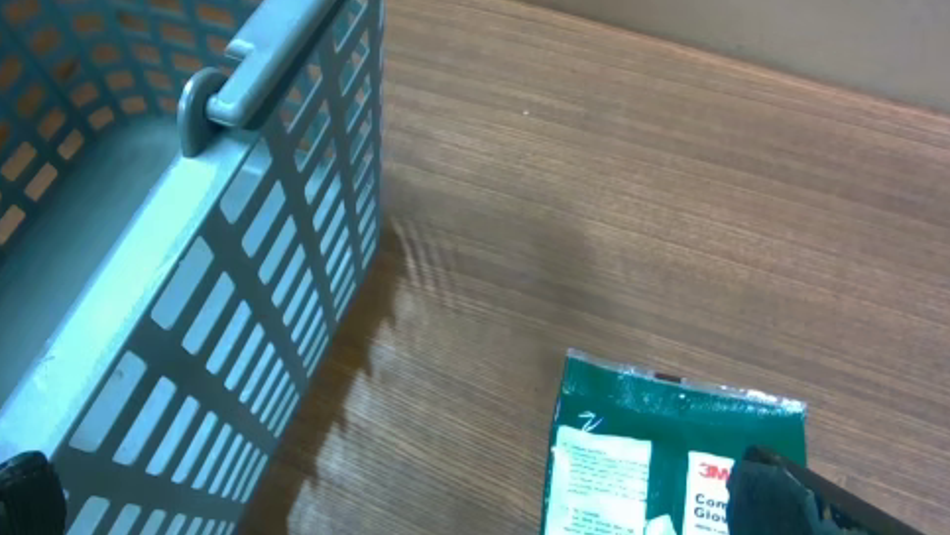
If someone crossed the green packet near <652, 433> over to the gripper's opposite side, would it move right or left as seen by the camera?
left

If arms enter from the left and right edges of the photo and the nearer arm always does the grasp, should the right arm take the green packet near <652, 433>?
yes

